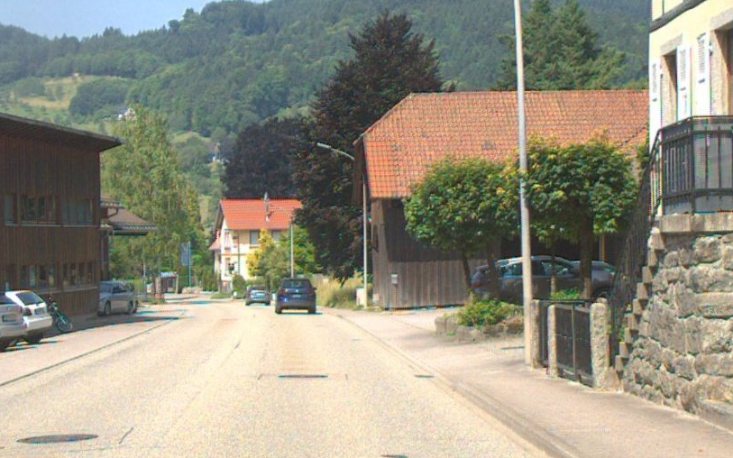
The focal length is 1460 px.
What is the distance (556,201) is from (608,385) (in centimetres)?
567

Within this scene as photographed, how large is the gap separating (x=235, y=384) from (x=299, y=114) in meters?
55.7

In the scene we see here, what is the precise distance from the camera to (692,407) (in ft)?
50.4

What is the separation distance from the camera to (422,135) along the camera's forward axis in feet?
206

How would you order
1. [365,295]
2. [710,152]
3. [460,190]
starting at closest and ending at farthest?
1. [710,152]
2. [460,190]
3. [365,295]

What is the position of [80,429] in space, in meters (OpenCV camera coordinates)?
(-3.02, 2.03, 15.23)

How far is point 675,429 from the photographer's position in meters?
13.7

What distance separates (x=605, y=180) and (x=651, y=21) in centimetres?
334

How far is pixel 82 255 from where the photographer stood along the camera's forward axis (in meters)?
57.9

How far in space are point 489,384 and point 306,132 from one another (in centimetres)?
5786

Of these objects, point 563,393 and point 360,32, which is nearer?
point 563,393

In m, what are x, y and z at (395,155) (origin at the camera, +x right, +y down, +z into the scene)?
(1.18, -2.94, 61.55)

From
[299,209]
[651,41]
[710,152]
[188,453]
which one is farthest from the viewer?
[299,209]

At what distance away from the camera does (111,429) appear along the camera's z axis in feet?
49.6

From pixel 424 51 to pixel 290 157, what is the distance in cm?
891

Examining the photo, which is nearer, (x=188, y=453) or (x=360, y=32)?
(x=188, y=453)

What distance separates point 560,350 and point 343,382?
3.28 meters

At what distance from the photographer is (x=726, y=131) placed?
1494cm

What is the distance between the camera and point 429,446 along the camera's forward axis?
537 inches

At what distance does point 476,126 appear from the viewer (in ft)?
208

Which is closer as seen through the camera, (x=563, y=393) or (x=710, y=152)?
(x=710, y=152)

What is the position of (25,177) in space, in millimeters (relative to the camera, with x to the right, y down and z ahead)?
(-12252, -1790, 51897)

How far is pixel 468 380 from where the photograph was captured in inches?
870
